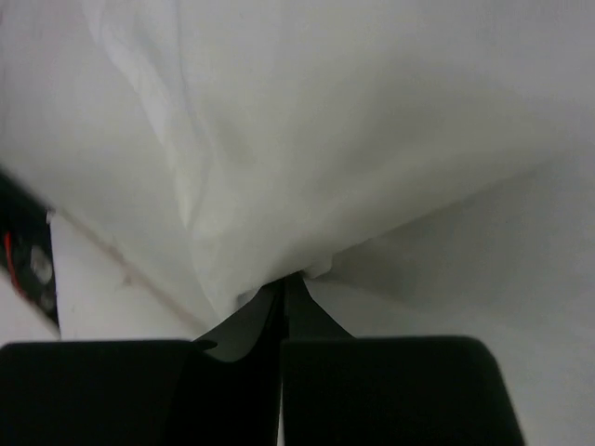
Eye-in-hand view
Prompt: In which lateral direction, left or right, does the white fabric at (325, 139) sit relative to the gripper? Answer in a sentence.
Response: Relative to the end effector, the white fabric at (325, 139) falls on the right.

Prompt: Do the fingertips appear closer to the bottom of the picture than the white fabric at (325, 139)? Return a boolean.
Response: True.

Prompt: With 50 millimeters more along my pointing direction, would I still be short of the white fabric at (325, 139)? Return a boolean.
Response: False

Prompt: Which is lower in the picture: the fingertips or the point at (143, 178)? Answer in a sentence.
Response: The fingertips are lower in the picture.

